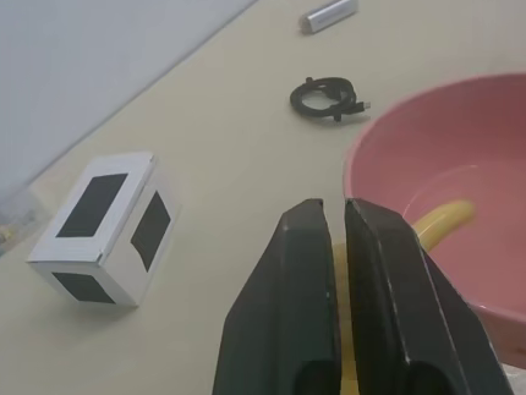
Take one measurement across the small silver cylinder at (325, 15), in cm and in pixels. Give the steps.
Real span ≈ 8.8 cm
Edges: (299, 29), (357, 0)
Apparent span = √((357 − 299)² + (29 − 0)²) = 65 px
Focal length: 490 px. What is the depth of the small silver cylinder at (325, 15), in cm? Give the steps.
Depth = focal length × real span ÷ apparent span = 490 × 8.8 ÷ 65 = 66.3 cm
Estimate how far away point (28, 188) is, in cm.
57.4
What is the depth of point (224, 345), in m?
0.064
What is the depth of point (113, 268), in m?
0.363
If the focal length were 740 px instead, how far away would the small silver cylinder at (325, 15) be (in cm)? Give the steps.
Depth = focal length × real span ÷ apparent span = 740 × 8.8 ÷ 65 = 100.2 cm
